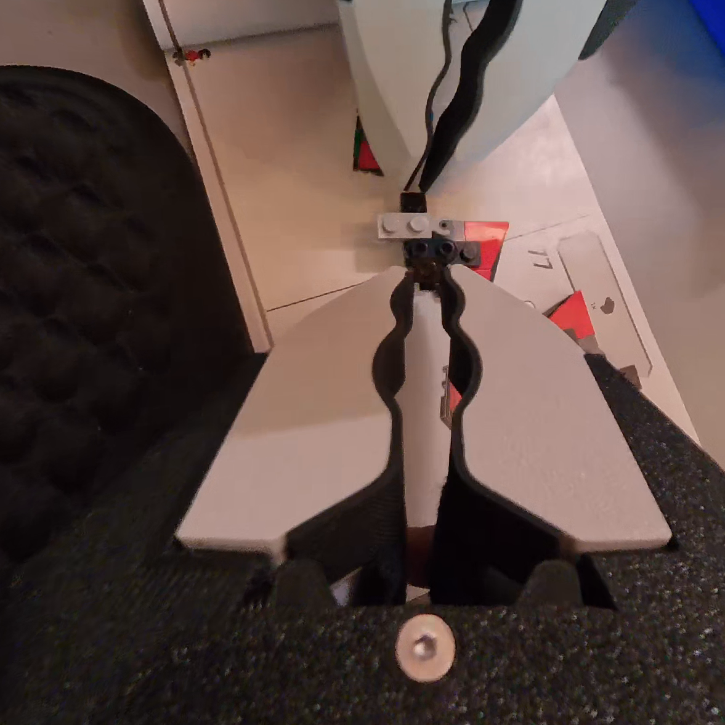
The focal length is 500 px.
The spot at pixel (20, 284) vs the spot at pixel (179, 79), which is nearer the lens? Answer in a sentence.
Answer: Of the spot at pixel (179, 79) and the spot at pixel (20, 284), the one nearer the lens is the spot at pixel (20, 284).
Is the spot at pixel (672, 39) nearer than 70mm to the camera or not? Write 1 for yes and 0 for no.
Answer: 0
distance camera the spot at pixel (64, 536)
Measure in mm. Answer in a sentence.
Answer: From where the picture was taken, the spot at pixel (64, 536) is about 132mm away.
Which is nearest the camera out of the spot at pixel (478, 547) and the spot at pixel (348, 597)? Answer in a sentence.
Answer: The nearer to the camera, of the spot at pixel (478, 547) and the spot at pixel (348, 597), is the spot at pixel (478, 547).
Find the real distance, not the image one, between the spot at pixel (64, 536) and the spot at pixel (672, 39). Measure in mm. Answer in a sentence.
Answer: Taking depth into account, the spot at pixel (64, 536) and the spot at pixel (672, 39) are 260mm apart.
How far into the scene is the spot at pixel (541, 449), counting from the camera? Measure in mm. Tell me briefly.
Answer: The spot at pixel (541, 449) is at a depth of 74mm.
